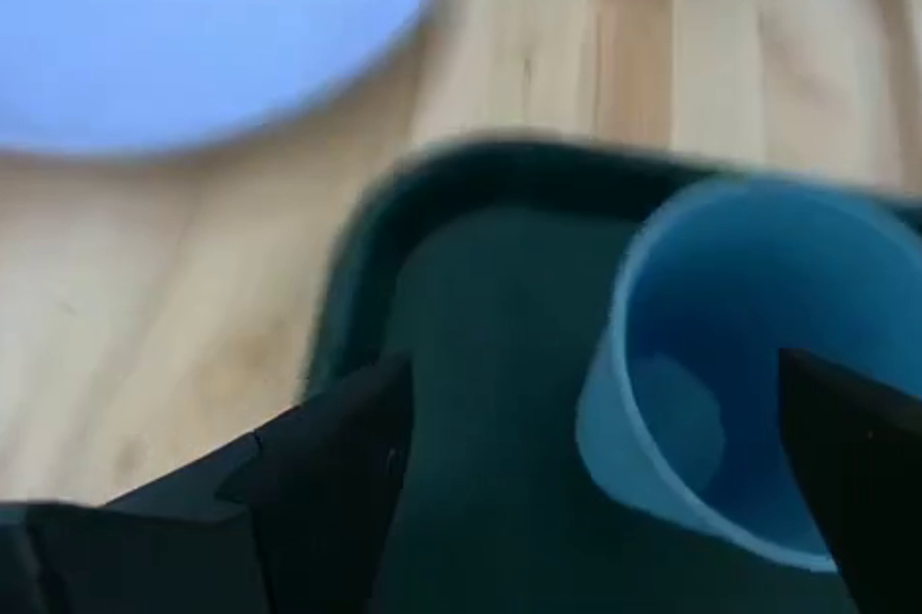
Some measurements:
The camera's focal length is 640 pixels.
> The cup located at (744, 302) within 0.04 m of the fingers' ends?
no
